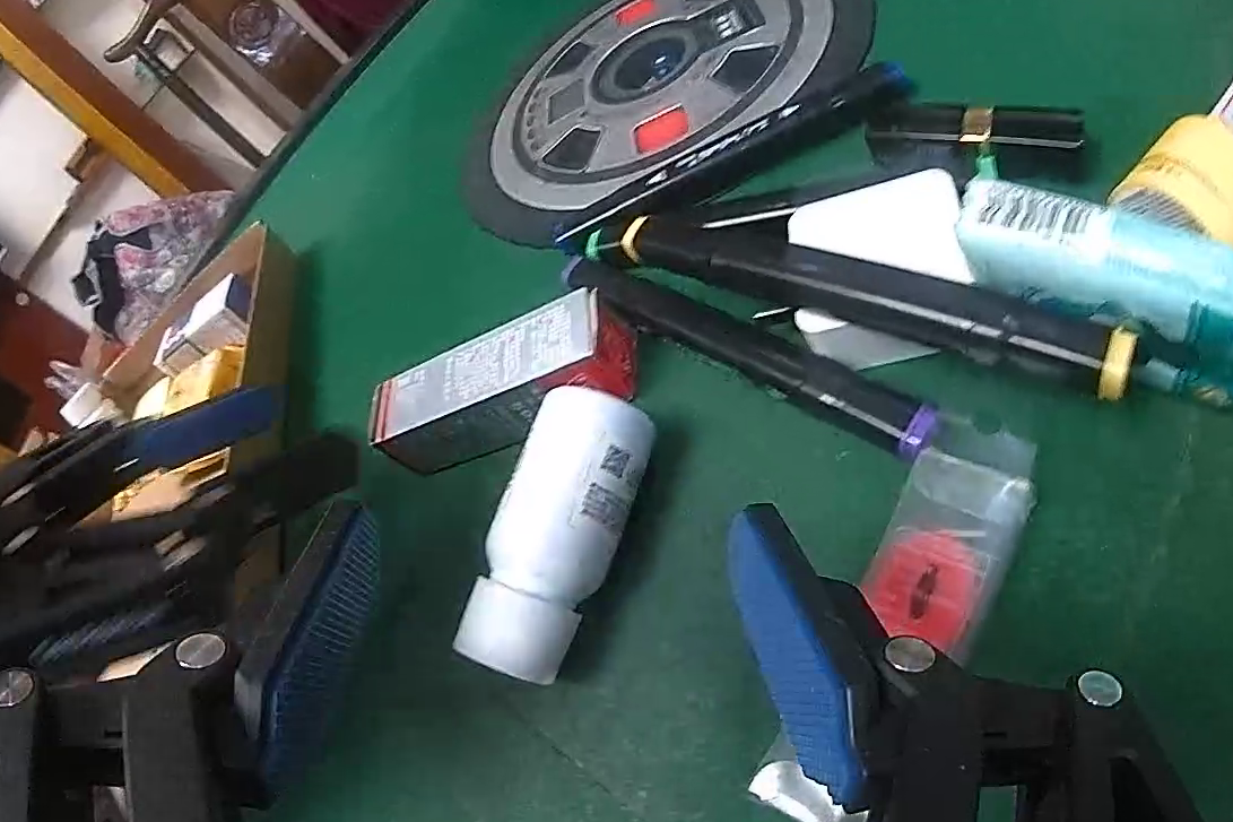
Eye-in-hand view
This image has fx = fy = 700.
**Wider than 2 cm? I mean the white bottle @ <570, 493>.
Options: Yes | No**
Yes

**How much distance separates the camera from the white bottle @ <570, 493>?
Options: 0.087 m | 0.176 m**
0.176 m

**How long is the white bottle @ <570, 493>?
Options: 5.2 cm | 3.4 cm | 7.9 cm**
7.9 cm

